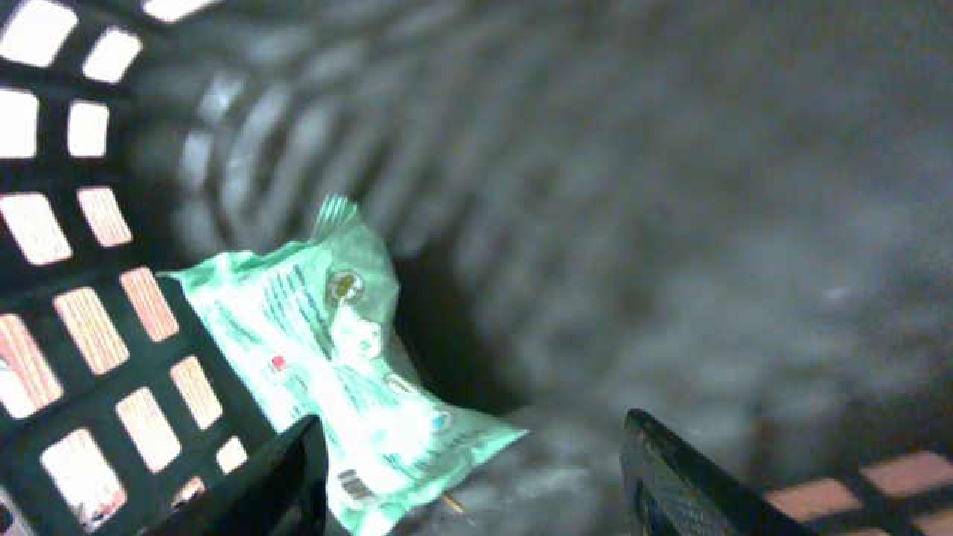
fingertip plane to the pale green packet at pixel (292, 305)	6 cm
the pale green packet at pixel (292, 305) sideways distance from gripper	6 cm left
